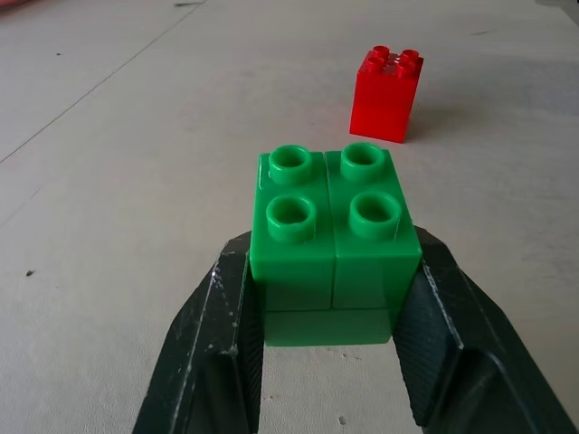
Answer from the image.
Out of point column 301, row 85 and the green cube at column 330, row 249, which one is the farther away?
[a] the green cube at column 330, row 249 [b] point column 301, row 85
[b]
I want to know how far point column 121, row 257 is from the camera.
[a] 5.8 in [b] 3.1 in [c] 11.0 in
[a]
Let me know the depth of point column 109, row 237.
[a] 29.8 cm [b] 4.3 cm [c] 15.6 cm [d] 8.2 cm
[c]
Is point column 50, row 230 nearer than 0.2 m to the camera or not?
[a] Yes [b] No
[a]
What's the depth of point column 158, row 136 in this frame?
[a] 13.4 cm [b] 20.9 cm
[b]
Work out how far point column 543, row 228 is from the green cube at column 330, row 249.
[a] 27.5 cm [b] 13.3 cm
[b]
